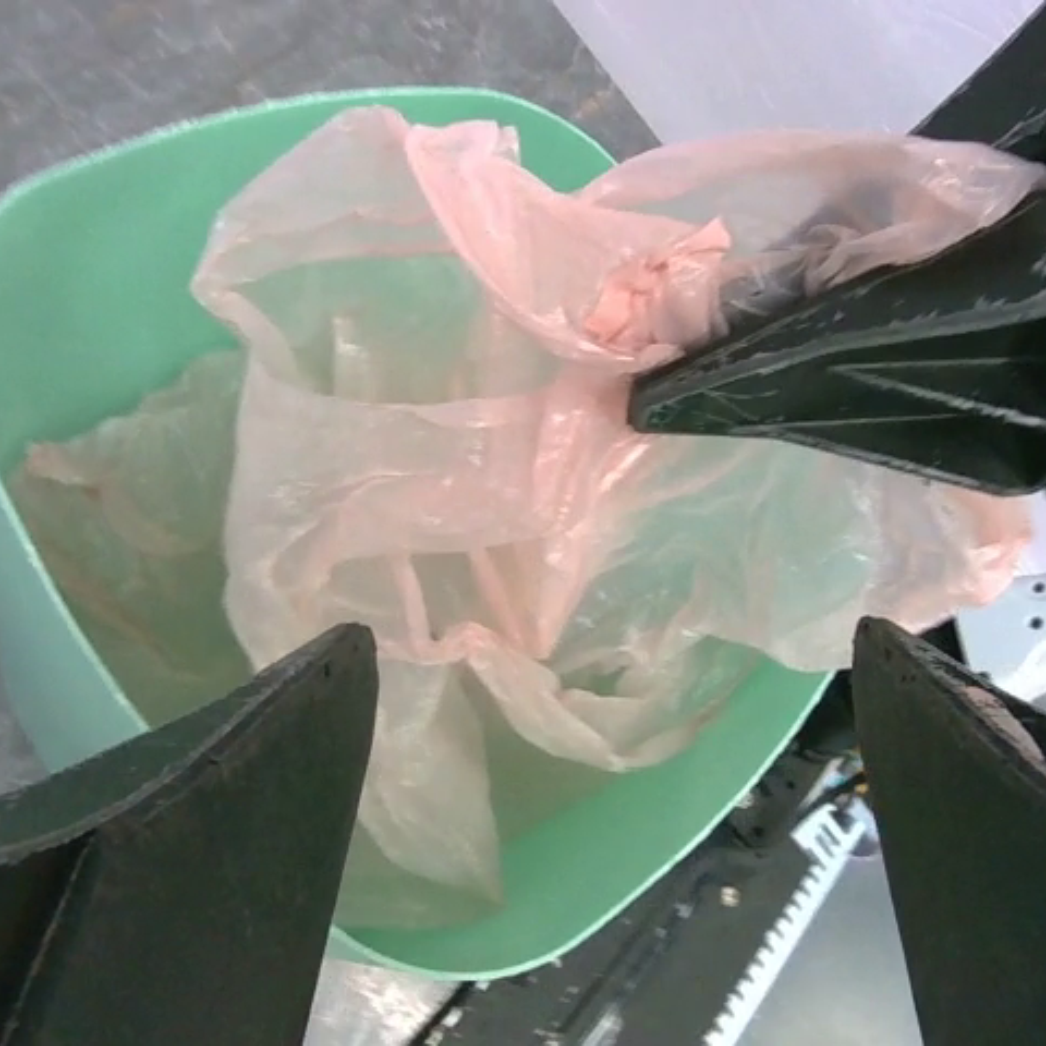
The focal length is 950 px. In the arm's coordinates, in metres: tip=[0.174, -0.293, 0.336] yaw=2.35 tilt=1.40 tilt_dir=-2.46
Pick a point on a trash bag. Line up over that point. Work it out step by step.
Trash bag: at (572, 534)
Going straight down, the gripper lands at: (446, 745)
Error right in the image ≈ 0.005 m
Error up in the image ≈ 0.032 m
Image right, in the arm's axes = (cos(yaw), sin(yaw)) = (cos(2.35), sin(2.35)) = (-0.703, 0.711)
Image up, in the arm's axes = (-sin(yaw), cos(yaw)) = (-0.711, -0.703)
Move = error right × image right + error up × image up = 0.005 × (-0.703, 0.711) + 0.032 × (-0.711, -0.703) = (-0.026, -0.019) m
New position = tip + move = (0.174, -0.293) + (-0.026, -0.019) = (0.148, -0.312) m
Length of the move = √((-0.026)² + (-0.019)²) = 0.032 m
Lined up to begin with (within 0.02 m)? 0.032 ≥ 0.02, so no
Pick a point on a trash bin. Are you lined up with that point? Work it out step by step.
Trash bin: at (73, 325)
Going straight down, the gripper lands at: (446, 745)
Error right in the image ≈ -0.094 m
Error up in the image ≈ 0.101 m
Image right, in the arm's axes = (cos(yaw), sin(yaw)) = (cos(2.35), sin(2.35)) = (-0.703, 0.711)
Image up, in the arm's axes = (-sin(yaw), cos(yaw)) = (-0.711, -0.703)
Move = error right × image right + error up × image up = -0.094 × (-0.703, 0.711) + 0.101 × (-0.711, -0.703) = (-0.006, -0.138) m
New position = tip + move = (0.174, -0.293) + (-0.006, -0.138) = (0.168, -0.431) m
Length of the move = √((-0.006)² + (-0.138)²) = 0.138 m
Lined up (within 0.02 m)? 0.138 ≥ 0.02, so no
